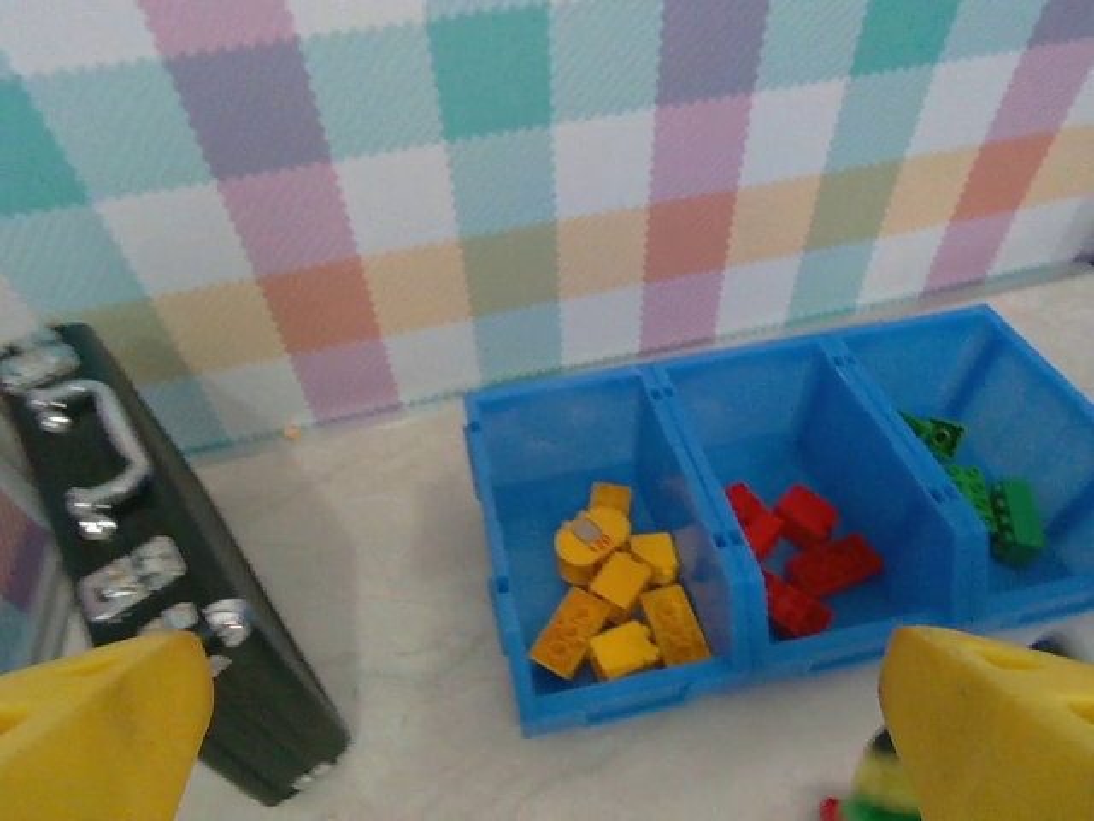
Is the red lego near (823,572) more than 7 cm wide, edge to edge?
no
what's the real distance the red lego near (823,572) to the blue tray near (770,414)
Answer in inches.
5.9 in
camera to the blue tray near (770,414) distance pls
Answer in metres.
0.602 m
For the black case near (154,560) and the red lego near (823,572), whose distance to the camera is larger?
the red lego
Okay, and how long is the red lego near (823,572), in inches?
2.7 in
